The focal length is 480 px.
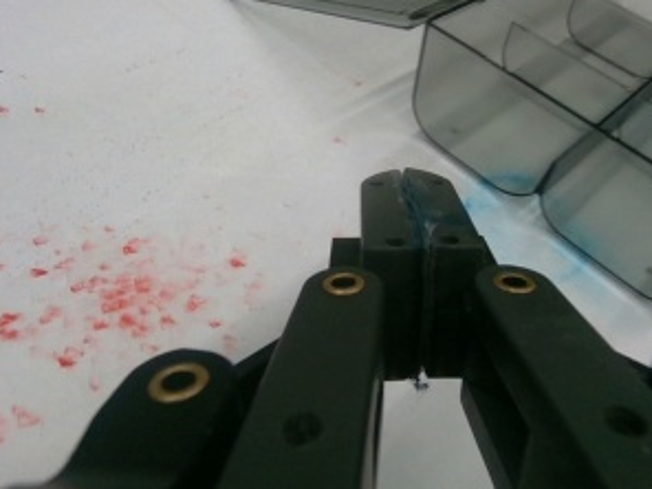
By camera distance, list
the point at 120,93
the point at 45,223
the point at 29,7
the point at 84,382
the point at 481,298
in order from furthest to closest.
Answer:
the point at 29,7
the point at 120,93
the point at 45,223
the point at 84,382
the point at 481,298

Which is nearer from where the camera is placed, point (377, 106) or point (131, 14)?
point (377, 106)

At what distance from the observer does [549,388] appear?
5.4 cm

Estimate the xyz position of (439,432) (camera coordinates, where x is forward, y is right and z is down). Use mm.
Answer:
(124, 30, 50)

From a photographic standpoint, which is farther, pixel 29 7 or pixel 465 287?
pixel 29 7

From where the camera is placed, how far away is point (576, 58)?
0.229 m

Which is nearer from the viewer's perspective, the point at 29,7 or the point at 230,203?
the point at 230,203

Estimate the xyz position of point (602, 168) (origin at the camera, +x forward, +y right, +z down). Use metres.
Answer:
(0.135, 0.083, -0.023)

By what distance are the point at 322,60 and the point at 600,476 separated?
20.4cm

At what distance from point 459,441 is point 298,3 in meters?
0.200

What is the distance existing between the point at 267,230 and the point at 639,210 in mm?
115

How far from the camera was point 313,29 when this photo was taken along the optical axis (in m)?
0.230

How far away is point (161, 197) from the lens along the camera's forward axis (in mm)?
166

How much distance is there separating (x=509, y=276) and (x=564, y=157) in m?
0.087

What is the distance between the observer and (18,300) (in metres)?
0.143

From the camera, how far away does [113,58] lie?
0.684 ft

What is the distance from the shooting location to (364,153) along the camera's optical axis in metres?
0.183

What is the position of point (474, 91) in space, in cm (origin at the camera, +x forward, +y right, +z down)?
(15.6, 5.0, -5.1)

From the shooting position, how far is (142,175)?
0.171 metres

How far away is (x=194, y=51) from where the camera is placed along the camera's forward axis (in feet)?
0.703

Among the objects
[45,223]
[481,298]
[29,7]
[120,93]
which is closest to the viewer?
[481,298]

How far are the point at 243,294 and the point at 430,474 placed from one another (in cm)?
7.2

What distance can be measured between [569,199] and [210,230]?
118 mm
